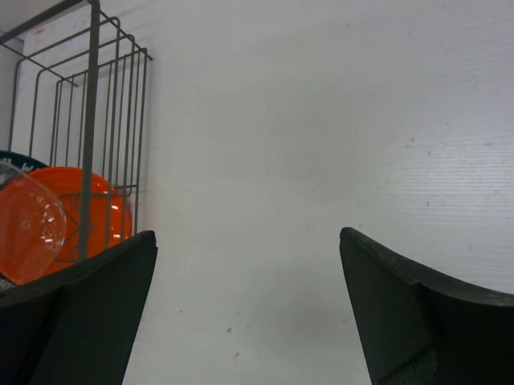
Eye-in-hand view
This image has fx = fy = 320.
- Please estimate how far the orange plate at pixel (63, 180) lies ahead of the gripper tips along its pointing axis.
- The forward distance from the fingertips along the gripper's axis to the orange plate at pixel (63, 180) is 17.7cm.
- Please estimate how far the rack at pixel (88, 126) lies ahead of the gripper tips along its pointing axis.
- The forward distance from the fingertips along the gripper's axis to the rack at pixel (88, 126) is 18.4cm.
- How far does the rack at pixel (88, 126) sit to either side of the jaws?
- The lateral shift required before the jaws line up with the rack at pixel (88, 126) is 17.0cm to the left.
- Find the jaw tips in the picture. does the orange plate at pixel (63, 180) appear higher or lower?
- In the picture, the orange plate at pixel (63, 180) appears higher than the jaw tips.
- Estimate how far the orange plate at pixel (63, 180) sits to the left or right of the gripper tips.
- Measured left/right from the fingertips, the orange plate at pixel (63, 180) sits 23.0cm to the left.
